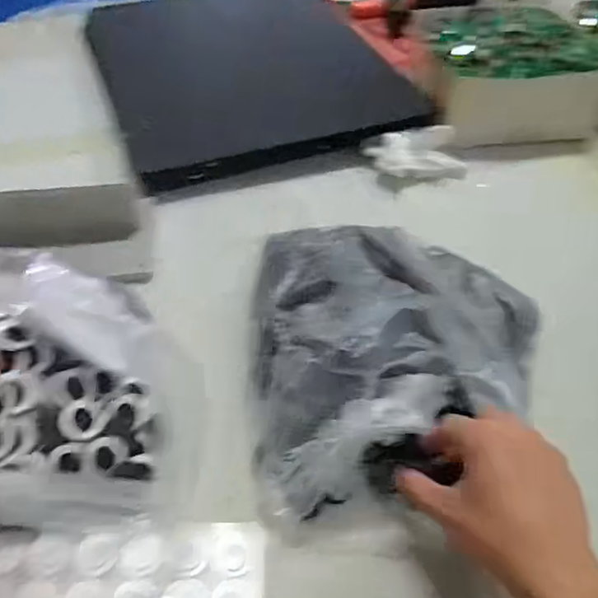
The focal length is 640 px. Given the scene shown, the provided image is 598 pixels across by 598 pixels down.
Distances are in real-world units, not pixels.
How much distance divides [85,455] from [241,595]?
0.136 meters

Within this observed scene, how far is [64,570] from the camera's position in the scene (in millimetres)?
394

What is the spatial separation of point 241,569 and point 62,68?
0.767m

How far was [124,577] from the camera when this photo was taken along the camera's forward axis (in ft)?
1.289

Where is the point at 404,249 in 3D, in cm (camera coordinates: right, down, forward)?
(9.3, -4.4, 56.7)

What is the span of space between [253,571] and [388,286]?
247 millimetres

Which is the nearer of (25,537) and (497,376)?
(25,537)

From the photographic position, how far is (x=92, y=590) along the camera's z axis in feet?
1.273

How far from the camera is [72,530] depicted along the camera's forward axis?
0.406 m

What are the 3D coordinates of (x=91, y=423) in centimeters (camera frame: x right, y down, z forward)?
(-14.1, 8.5, 43.6)

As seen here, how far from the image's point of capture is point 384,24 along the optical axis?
1.041 metres

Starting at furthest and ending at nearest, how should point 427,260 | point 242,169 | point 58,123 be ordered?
point 58,123
point 242,169
point 427,260

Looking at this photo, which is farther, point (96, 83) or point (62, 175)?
point (96, 83)

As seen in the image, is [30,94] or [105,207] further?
[30,94]

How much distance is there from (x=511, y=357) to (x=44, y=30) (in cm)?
88.2

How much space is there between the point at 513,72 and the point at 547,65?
0.041 m

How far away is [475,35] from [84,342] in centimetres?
62.6

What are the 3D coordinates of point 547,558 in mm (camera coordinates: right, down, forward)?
(138, 144, 355)

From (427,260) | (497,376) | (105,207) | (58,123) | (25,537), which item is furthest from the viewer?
(58,123)

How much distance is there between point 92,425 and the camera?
0.435 meters

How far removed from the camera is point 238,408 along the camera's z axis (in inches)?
19.71

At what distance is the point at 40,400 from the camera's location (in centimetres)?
42.2

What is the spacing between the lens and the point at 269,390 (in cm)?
48.6
